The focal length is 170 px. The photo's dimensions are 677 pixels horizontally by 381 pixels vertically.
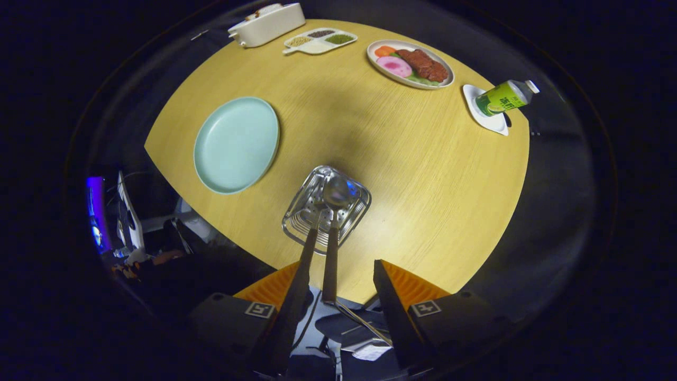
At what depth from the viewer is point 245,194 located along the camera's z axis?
291 millimetres

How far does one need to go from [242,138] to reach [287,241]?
0.240 m

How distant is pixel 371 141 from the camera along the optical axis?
0.884 feet

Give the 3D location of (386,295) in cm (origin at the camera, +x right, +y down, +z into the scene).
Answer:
(2.8, 7.0, 9.0)

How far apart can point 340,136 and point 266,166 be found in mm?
134

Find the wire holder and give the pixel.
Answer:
(354,209)

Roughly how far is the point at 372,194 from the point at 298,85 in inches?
11.13

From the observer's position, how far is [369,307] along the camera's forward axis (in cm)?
27.5

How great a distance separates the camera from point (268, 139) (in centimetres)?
27.0

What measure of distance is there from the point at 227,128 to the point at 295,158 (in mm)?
179

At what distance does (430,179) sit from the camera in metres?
0.267

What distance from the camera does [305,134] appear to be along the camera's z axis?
0.274 m

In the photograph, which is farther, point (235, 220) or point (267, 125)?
point (235, 220)

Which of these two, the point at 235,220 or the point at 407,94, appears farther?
the point at 235,220

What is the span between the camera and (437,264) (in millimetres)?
275

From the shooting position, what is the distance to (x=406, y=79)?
232 millimetres

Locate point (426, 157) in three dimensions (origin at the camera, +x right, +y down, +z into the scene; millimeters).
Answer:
(143, -79, 265)
